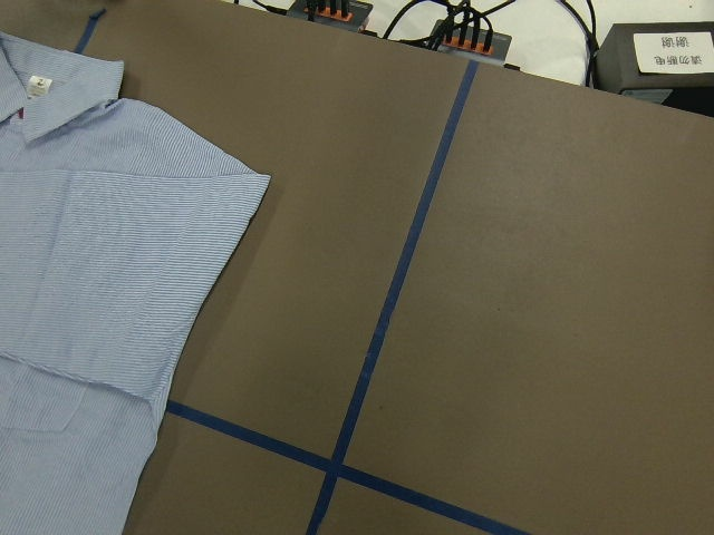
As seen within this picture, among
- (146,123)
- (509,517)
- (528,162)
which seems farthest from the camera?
(146,123)

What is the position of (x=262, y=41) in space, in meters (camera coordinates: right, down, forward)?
(-0.099, -0.232, 0.532)

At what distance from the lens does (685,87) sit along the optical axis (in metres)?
0.526

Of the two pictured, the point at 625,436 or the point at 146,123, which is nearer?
the point at 625,436

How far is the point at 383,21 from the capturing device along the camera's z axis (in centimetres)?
63.8

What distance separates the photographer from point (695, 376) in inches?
16.43

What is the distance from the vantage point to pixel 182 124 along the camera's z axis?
0.511 m

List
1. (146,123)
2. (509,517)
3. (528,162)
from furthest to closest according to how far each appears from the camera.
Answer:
(146,123), (528,162), (509,517)

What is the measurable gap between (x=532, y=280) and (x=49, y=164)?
0.474m

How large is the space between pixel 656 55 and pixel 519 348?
13.94 inches

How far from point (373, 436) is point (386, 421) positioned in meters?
0.016

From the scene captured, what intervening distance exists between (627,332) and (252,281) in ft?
1.063

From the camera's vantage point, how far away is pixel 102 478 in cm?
42.2

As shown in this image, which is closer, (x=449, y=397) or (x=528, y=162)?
(x=449, y=397)

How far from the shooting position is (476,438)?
41.5 cm

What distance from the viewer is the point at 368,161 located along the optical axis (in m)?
0.488

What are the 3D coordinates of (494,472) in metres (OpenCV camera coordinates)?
(0.108, 0.163, 0.408)

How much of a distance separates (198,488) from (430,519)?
18.7cm

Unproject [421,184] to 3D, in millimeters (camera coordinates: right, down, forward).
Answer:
(58, -76, 478)

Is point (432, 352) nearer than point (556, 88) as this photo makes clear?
Yes

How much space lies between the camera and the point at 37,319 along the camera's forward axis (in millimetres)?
462

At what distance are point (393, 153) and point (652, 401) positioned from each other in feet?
1.004

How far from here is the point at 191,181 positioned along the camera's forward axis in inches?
19.40
